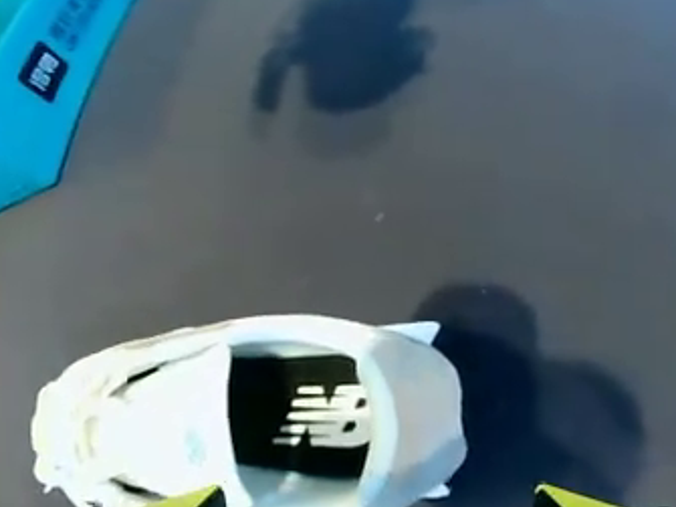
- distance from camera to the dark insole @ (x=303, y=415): 191 mm
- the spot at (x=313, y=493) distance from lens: 153 mm
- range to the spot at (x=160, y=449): 158 mm
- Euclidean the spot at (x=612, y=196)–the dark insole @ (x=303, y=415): 222 mm
